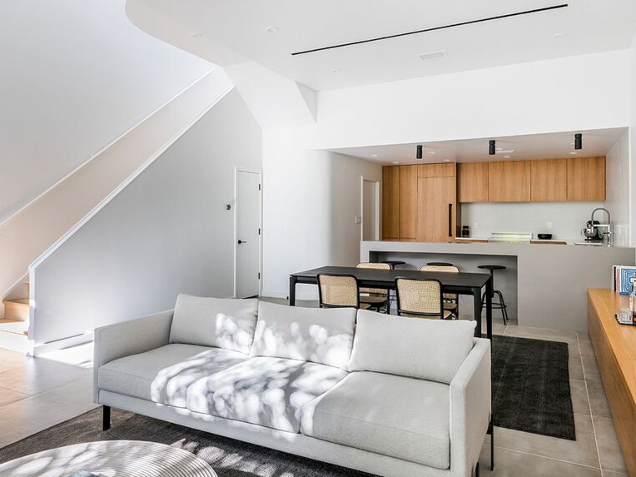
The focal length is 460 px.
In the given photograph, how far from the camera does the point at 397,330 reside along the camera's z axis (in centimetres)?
278

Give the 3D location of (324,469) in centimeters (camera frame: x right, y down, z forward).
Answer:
(4, 127, 257)

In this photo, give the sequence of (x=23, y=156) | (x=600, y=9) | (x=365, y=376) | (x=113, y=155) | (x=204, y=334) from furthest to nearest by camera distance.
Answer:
(x=113, y=155) → (x=23, y=156) → (x=600, y=9) → (x=204, y=334) → (x=365, y=376)

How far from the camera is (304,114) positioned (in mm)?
7358

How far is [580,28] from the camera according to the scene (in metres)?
4.71

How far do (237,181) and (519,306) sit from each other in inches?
186

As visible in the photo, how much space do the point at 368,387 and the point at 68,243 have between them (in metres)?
4.17

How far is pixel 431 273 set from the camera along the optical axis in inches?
206

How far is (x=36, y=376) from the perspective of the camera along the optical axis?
4.28m

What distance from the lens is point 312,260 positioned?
307 inches

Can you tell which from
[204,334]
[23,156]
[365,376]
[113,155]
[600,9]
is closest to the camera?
[365,376]

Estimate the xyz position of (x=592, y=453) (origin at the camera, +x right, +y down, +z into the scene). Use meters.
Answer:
(1.63, 1.27, 2.75)

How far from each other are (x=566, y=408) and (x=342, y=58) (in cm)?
445

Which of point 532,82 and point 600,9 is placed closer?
point 600,9

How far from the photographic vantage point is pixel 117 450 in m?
2.10

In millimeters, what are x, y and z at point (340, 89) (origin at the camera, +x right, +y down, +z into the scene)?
(360, -2317, 7164)

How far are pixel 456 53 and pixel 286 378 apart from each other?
4.51 meters

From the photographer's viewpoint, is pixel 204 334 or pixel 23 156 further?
pixel 23 156

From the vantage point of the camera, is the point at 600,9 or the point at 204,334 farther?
the point at 600,9

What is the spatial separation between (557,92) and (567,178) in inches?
97.2

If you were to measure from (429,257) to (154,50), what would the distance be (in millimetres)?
5284

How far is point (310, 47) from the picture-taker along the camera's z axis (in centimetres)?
537

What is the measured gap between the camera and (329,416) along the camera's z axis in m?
2.32
